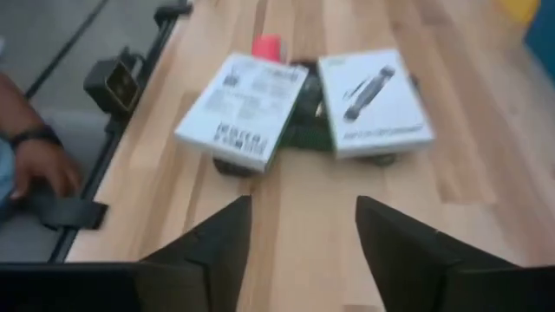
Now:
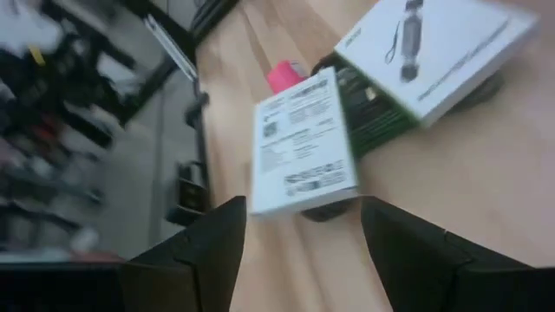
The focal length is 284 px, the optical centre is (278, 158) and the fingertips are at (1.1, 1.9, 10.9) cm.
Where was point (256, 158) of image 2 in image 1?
[205, 93]
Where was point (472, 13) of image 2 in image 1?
[408, 106]
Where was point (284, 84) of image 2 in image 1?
[265, 54]
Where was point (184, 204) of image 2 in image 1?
[112, 87]
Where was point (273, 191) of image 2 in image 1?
[203, 127]
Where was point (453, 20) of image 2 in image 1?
[398, 103]
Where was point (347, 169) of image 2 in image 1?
[269, 148]
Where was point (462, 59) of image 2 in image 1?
[385, 130]
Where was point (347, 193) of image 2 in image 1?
[256, 165]
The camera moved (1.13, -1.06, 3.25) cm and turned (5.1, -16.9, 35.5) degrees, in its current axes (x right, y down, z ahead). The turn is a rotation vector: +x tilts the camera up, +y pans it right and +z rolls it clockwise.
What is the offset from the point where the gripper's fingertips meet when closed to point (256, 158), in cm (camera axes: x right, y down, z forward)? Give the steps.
Same point in image 1: (205, 93)
Lens distortion: small
Corrected for the turn = (205, 93) rotated by (-5.1, 16.9, -35.5) degrees = (270, 147)
Shift in x = 270 - 256 = 14 px
Pixels from centre = 270 - 278 = -8 px
Depth = (focal length * move right - pixels from centre * move ahead) / shift = (284 * 1.13 - (-8) * 3.25) / 14 = (320.92 - (-26)) / 14 = 346.92 / 14 = 24.8 cm
Right of the camera = (x - centre x) * depth / focal length = (256 - 278) * 24.8 / 284 = -1.9 cm
Down from the camera = (y - centre y) * depth / focal length = (158 - 158) * 24.8 / 284 = 0.0 cm
Offset = (right, down, depth) - fingertips = (-1.9, 0.0, 24.8) - (1.1, 1.9, 10.9) = (-3.0, -1.9, 13.9) cm
Between the fingers? no
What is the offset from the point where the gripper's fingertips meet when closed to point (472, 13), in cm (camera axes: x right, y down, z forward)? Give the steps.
Same point in image 1: (408, 106)
Lens distortion: small, but the parallax is too slight for a reliable depth
Depth by eye ~ 18.7 cm
Right of the camera ~ 13.0 cm
Down from the camera ~ -9.7 cm
Offset = (right, down, depth) - fingertips = (13.0, -9.7, 18.7) - (1.1, 1.9, 10.9) = (11.9, -11.6, 7.8) cm
Between the fingers? no
